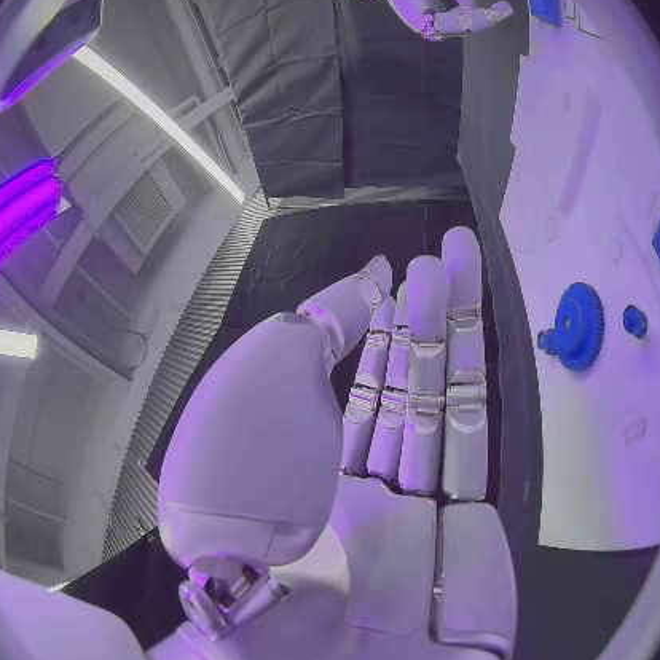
the vent grille at (141, 211) range from camera: 130.1 centimetres
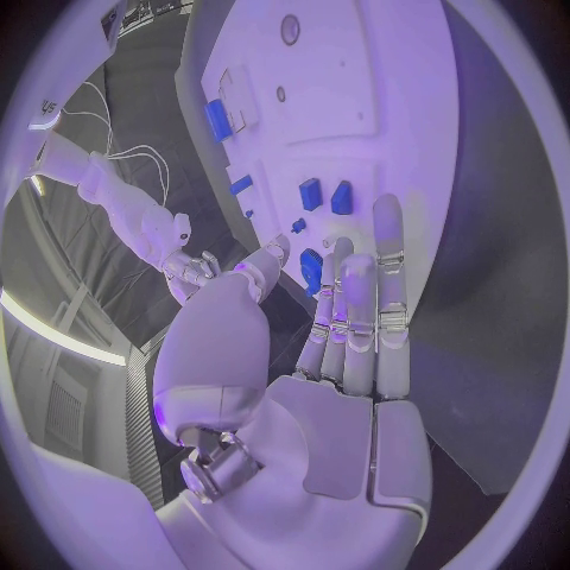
the pegs at (342, 198) range from camera: 11.7 centimetres
